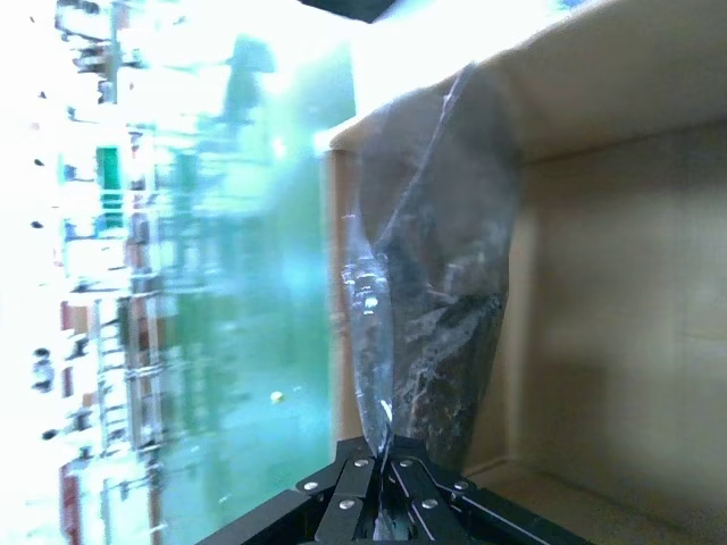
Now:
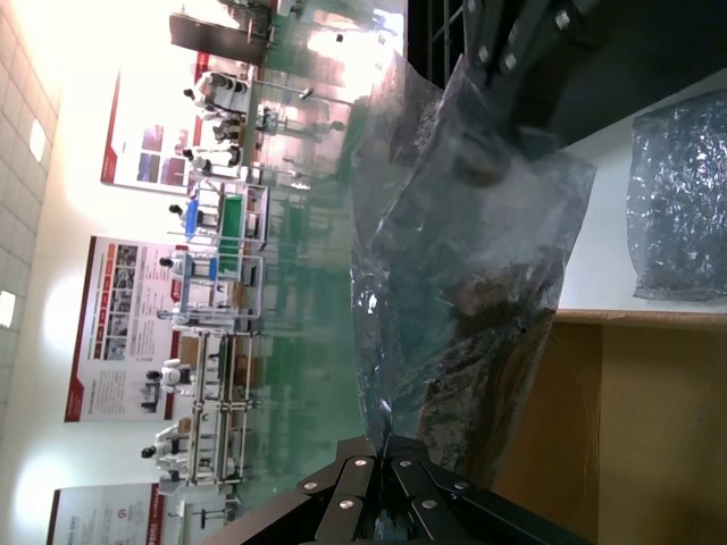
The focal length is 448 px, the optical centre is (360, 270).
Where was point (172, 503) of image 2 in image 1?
[85, 481]
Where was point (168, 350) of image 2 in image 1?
[58, 321]
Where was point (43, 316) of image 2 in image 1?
out of view
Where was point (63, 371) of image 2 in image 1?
out of view
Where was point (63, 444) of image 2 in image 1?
out of view
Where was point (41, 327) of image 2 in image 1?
out of view
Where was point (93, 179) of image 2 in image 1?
out of view
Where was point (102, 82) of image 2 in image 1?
out of view
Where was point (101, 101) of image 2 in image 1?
out of view
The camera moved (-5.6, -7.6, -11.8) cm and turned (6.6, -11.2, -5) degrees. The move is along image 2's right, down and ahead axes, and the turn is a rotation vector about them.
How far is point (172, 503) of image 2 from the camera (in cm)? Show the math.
Same point in image 1: (85, 481)
Lens distortion: small
With the camera's turn undone = (85, 481) rotated by (-6.6, 11.2, 5) degrees = (164, 502)
Disparity in x = 164 − 172 = -8 px, too small to triangulate
Estimated depth ≈ 586.4 cm
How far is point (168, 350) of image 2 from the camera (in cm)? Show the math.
Same point in image 1: (58, 321)
Lens distortion: small
With the camera's turn undone = (58, 321) rotated by (-6.6, 11.2, 5) degrees = (163, 345)
Disparity in x = 163 − 168 = -5 px, too small to triangulate
Estimated depth ≈ 604.6 cm
